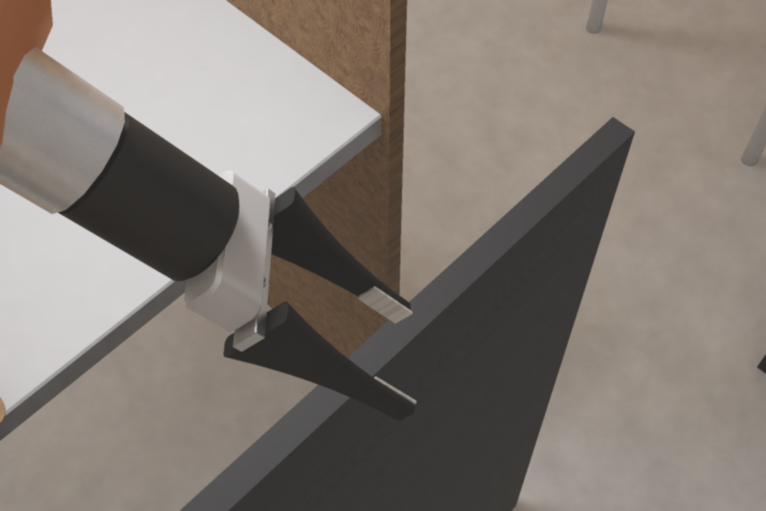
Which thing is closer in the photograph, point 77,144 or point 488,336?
point 77,144

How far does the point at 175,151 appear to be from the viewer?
1.441 feet

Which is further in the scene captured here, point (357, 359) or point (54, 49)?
point (54, 49)

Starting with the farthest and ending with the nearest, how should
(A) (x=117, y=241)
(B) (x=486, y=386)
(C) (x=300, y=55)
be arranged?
(C) (x=300, y=55)
(B) (x=486, y=386)
(A) (x=117, y=241)

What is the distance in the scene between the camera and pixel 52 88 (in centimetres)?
39.6

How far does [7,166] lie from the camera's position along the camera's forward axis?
397 mm

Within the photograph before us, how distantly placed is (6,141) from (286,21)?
1.988ft

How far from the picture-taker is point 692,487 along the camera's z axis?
1.414 meters

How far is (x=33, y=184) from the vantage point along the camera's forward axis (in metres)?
0.404

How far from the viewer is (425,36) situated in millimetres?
1879

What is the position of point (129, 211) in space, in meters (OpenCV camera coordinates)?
(-0.104, -0.018, 0.421)

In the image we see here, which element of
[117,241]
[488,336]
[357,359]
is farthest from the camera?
[488,336]

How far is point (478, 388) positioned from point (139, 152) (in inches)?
19.23

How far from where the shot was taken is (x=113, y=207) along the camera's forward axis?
41.8 centimetres

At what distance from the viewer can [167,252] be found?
43.8 cm

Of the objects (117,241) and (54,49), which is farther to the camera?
(54,49)

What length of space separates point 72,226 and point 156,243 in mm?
478

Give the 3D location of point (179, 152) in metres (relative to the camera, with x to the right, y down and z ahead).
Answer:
(-0.087, -0.044, 0.442)

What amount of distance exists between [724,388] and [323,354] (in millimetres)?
1158

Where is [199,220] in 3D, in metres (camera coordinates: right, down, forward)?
(-0.078, -0.015, 0.437)

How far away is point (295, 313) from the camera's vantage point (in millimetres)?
458

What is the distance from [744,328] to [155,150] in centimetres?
129.9
